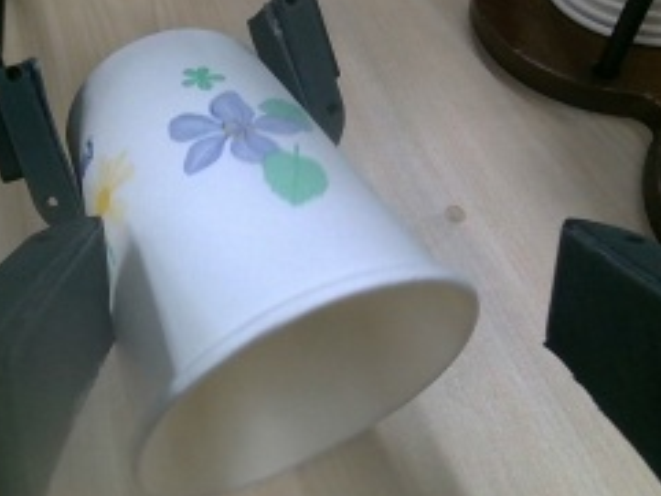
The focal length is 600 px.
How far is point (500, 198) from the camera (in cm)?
18.6
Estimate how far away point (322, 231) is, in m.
0.088
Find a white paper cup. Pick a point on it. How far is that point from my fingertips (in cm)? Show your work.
Where the fingertips would meet: at (323, 248), depth ≈ 11.2 cm
White paper cup: at (294, 316), depth ≈ 7.7 cm
Ahead = object depth − fingertip depth = 7.7 − 11.2 = -3.5 cm
Right of the fingertips ≈ -0.6 cm
Down from the fingertips ≈ 0.7 cm
Total distance = √(ahead² + right² + down²) = √((-3.5)² + (-0.6)² + 0.7²) = 3.6 cm
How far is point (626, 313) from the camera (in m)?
0.076
